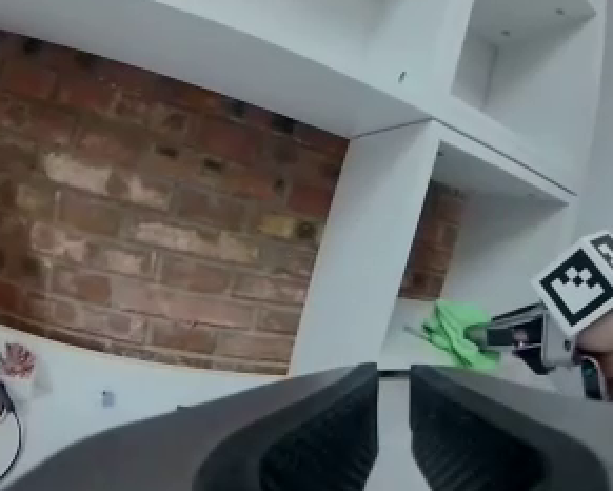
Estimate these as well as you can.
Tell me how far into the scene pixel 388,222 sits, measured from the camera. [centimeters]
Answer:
32.2
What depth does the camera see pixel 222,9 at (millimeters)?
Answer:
214
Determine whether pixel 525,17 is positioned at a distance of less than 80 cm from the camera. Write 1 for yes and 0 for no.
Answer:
1
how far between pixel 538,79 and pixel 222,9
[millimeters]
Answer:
530
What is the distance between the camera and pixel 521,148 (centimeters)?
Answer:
30.4
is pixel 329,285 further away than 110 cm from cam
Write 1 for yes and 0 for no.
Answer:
0
